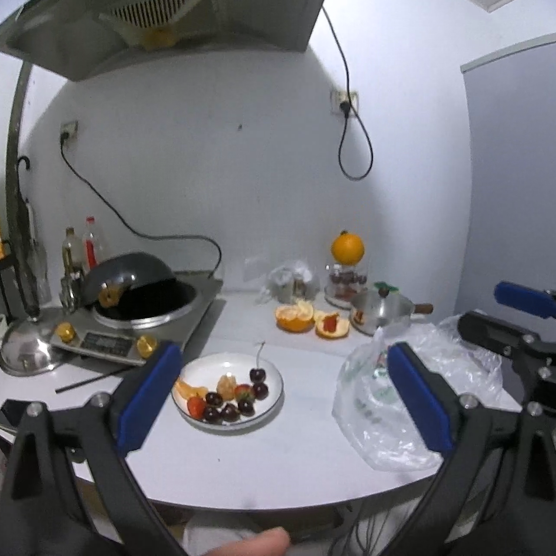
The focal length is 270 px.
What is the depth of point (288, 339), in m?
0.60
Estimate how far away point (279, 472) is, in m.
0.27
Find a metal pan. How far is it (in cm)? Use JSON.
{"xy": [372, 306], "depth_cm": 66.1}
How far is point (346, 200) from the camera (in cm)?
81.9
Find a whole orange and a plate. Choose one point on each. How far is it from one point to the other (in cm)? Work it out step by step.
Whole orange: pixel (348, 247), depth ≈ 70.6 cm
Plate: pixel (205, 370), depth ≈ 45.1 cm
Gap in the image plane ≈ 40.4 cm
Depth gap = 70.6 - 45.1 = 25.5 cm
Straight-line distance = √(gap in the image plane² + depth gap²) = √(40.4² + 25.5²) = 47.8 cm
